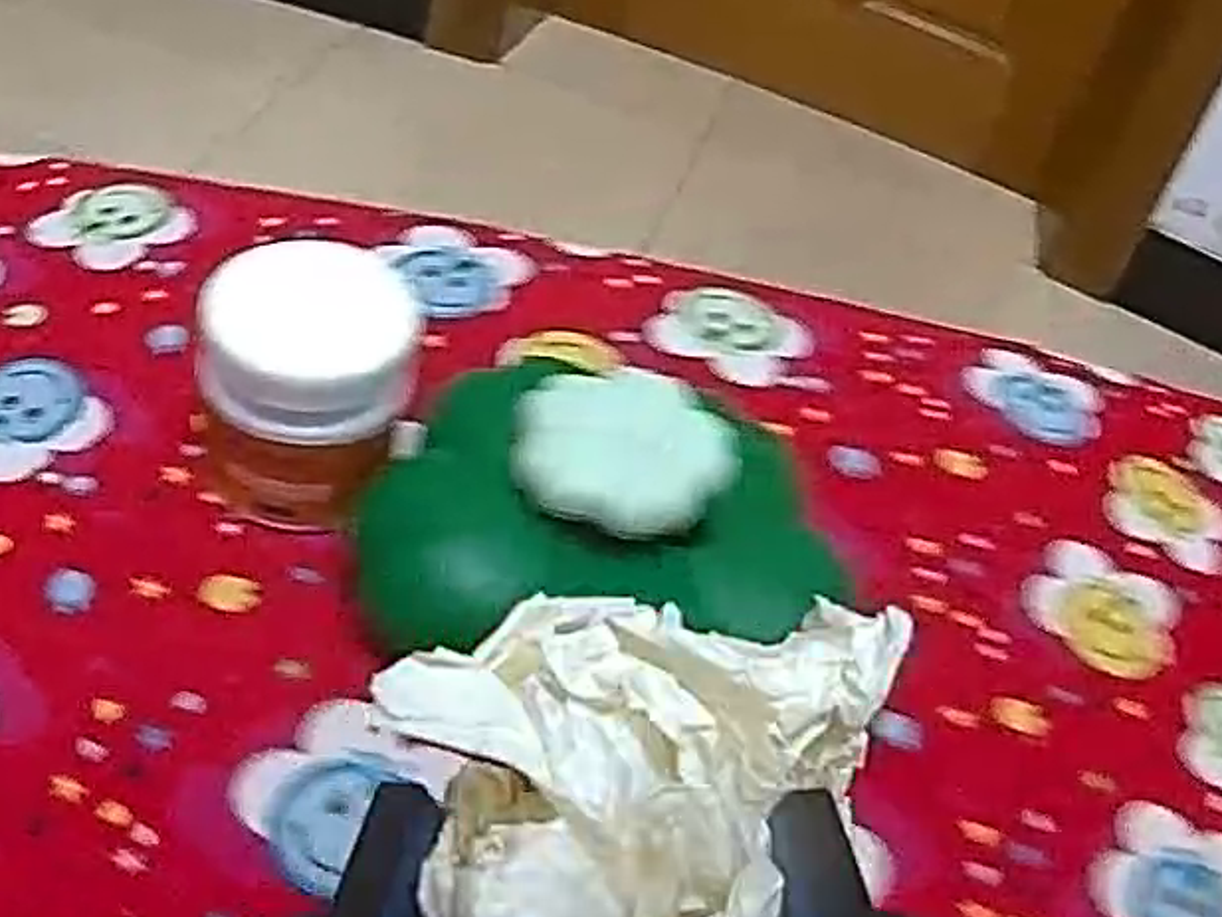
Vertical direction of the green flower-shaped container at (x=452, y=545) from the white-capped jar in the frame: down
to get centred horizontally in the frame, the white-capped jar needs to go right.
